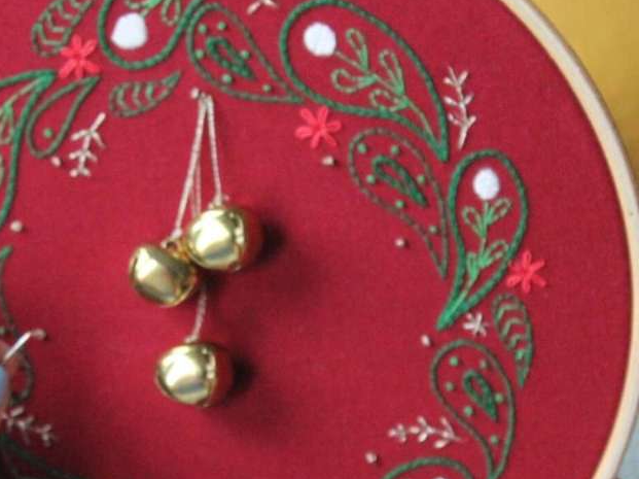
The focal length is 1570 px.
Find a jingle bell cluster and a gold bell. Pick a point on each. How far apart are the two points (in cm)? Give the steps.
Jingle bell cluster: at (182, 282), depth ≈ 33.2 cm
Gold bell: at (223, 238), depth ≈ 32.7 cm
Difference in the image plane ≈ 1.3 cm
Depth difference = 33.2 - 32.7 = 0.5 cm
Straight-line distance = √(difference in the image plane² + depth difference²) = √(1.3² + 0.5²) = 1.4 cm
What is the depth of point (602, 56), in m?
0.409
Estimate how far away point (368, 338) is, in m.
0.344
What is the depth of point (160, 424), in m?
0.350
